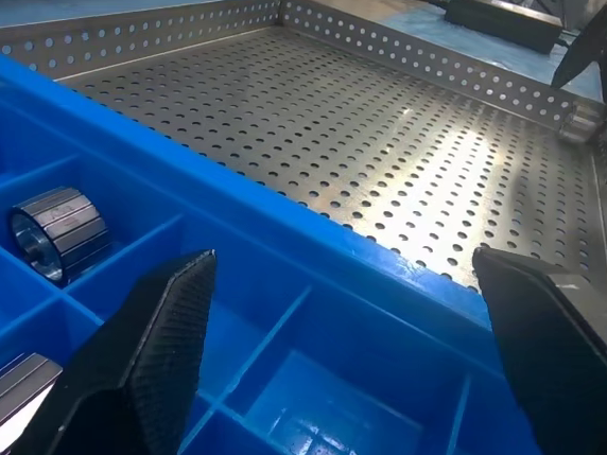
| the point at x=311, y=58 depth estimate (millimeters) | 458 |
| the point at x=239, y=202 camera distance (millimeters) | 144 |
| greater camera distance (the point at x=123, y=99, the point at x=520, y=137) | point at x=520, y=137 |
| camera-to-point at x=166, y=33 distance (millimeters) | 377 |
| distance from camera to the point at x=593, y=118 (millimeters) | 437 |
